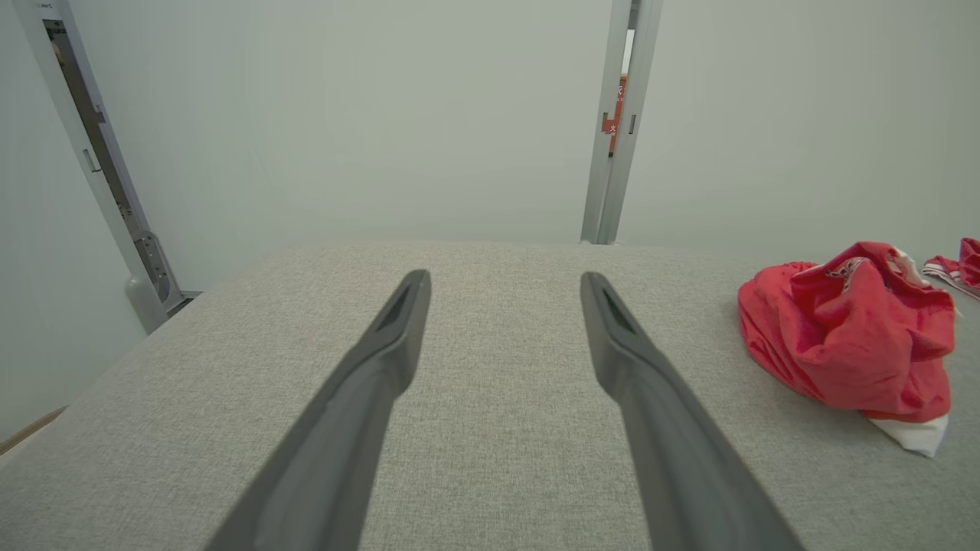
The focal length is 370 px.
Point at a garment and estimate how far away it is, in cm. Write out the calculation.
Location: (845, 320)
Endpoints: (821, 401), (899, 251)
Span in pixels = √((899 - 821)² + (401 - 251)²) = 169 px
Physical span ≈ 10.6 cm
Distance from the camera = focal length × physical span / span in pixels = 370 × 10.6 / 169 = 23.2 cm
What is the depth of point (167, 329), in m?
0.350
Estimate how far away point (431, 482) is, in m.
0.212
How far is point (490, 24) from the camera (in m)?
0.629
